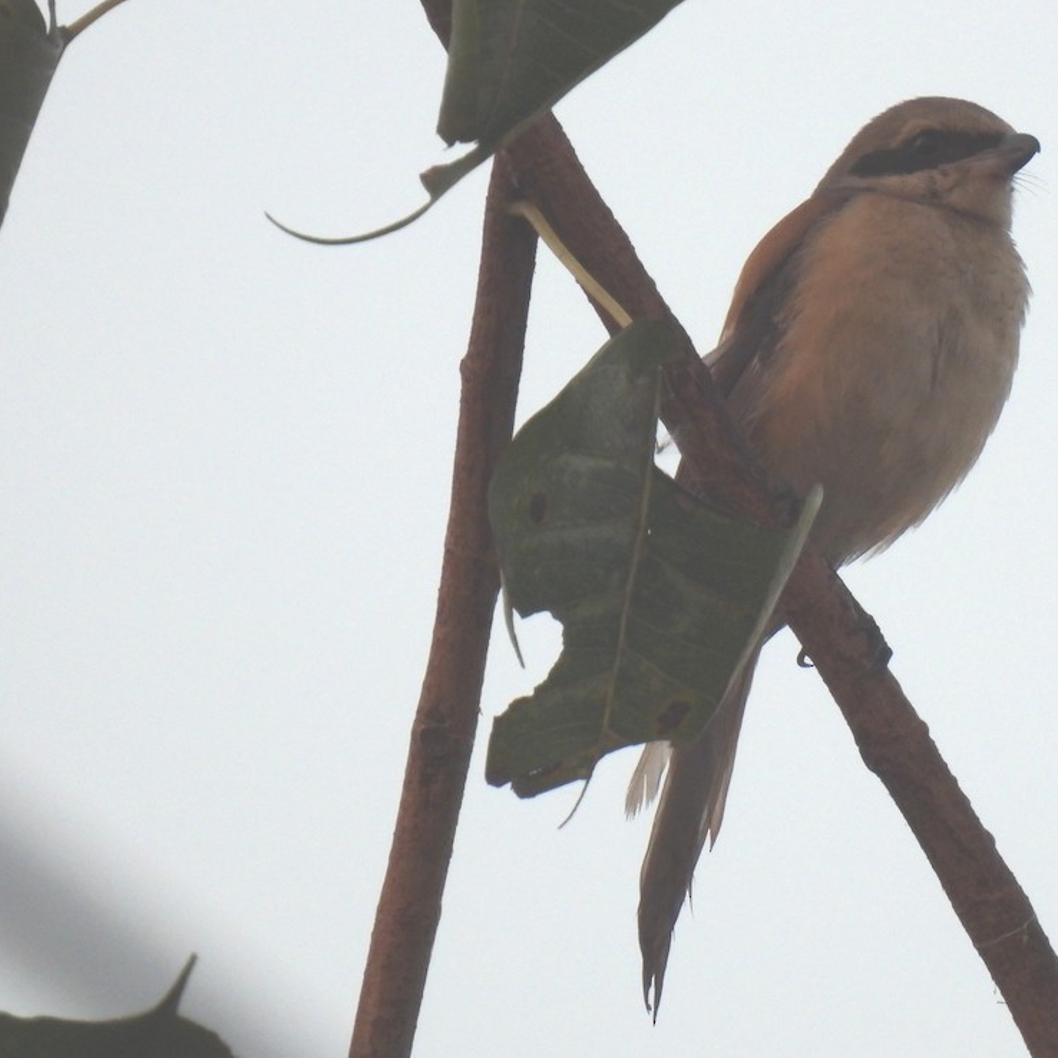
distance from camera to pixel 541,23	45cm.
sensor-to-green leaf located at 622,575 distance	50cm.
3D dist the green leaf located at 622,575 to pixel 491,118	10cm.
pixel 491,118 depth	44cm.
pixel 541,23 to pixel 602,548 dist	10cm.
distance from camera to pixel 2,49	46cm.
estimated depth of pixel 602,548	50cm.
